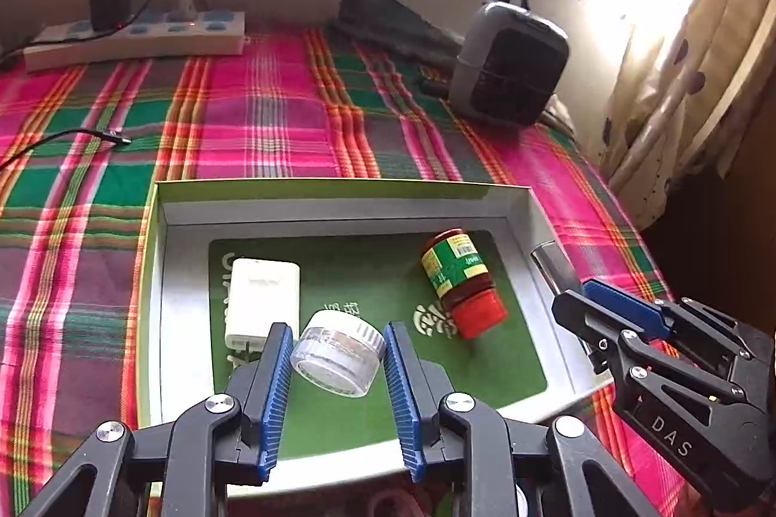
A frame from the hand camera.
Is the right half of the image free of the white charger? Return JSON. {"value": "yes"}
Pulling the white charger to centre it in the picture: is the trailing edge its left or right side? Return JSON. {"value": "left"}
